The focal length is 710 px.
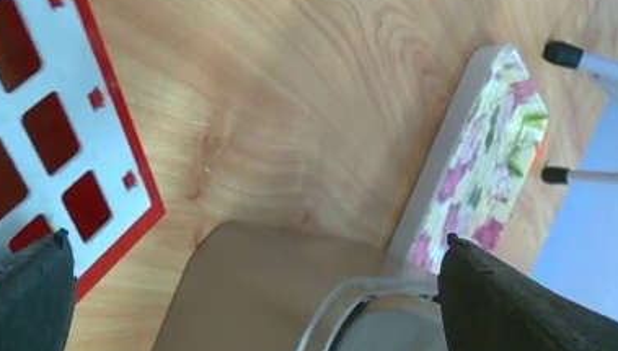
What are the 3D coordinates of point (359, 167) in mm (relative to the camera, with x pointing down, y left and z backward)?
(-4, -24, -349)

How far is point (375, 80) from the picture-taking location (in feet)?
1.07

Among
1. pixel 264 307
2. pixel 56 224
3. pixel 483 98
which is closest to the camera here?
pixel 56 224

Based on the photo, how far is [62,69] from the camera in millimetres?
130

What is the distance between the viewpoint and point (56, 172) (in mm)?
138

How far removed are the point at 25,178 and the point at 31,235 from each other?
13mm

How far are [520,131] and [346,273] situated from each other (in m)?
0.36

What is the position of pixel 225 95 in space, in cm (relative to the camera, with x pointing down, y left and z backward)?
(-2.7, 2.8, -23.4)

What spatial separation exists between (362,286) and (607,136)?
2.802 feet

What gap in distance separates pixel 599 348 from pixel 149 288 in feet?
0.57

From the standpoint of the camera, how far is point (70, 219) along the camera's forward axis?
0.15 meters

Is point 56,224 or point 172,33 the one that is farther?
point 172,33

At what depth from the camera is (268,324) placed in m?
0.23

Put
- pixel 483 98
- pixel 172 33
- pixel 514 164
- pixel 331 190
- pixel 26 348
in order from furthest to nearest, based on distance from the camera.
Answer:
pixel 514 164, pixel 483 98, pixel 331 190, pixel 172 33, pixel 26 348

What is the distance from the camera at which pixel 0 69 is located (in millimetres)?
120

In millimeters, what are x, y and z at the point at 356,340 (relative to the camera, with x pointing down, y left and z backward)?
(54, -15, -234)

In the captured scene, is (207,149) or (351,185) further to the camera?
(351,185)

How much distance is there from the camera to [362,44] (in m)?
0.30

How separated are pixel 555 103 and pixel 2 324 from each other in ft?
2.10

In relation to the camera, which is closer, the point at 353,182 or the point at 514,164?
the point at 353,182

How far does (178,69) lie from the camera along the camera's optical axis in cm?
21.0

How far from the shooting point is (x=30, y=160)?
0.13m

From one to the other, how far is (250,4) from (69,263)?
11.8cm
